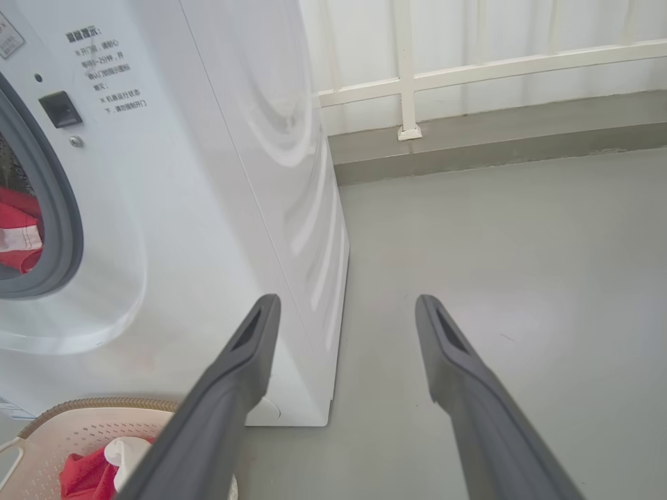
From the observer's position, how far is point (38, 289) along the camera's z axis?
14.43 inches

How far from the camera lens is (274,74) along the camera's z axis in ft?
1.31

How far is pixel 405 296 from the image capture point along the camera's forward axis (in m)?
0.69

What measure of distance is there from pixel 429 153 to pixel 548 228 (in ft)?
1.40

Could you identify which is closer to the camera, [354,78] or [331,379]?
[331,379]

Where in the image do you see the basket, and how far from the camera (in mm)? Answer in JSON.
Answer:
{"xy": [66, 430], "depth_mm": 456}

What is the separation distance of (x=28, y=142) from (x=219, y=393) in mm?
303

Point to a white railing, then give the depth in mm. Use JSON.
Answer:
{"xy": [517, 62], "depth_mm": 1019}

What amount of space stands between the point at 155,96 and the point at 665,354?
28.02 inches

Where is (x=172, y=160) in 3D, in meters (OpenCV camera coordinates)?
(-0.110, -0.061, 0.238)

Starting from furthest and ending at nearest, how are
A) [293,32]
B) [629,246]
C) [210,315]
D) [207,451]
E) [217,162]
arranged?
[629,246] > [293,32] > [210,315] > [217,162] > [207,451]

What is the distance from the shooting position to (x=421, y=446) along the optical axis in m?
0.45

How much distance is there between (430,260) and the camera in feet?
2.51

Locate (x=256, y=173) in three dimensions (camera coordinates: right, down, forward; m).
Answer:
(-0.071, -0.070, 0.322)

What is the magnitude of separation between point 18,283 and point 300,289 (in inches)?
12.33

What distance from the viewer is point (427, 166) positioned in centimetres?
107.6

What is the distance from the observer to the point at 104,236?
1.024 feet

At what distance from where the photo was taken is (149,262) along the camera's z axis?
0.982 feet

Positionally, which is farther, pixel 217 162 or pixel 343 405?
pixel 343 405
